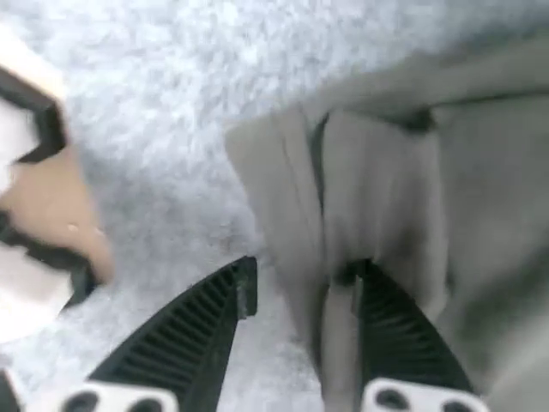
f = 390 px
The real-world distance between point <310, 130> and point <446, 126> is approximately 1.5 inches.
Measured from the camera, point <492, 25> is 3.9 inches away.
From where the picture was taken, point <145, 375> is about 3.2 inches away.
The distance from the camera to point <189, 92> is 4.4 inches.
Point <226, 93> lies at roughly 4.4 inches from the camera.
distance from point <492, 25> to point <189, 92> is roughly 3.2 inches
Comparing point <187, 273> with point <310, 130>, the nearer to the camera is point <310, 130>.
The camera sees point <446, 126> at a depth of 4.4 inches.
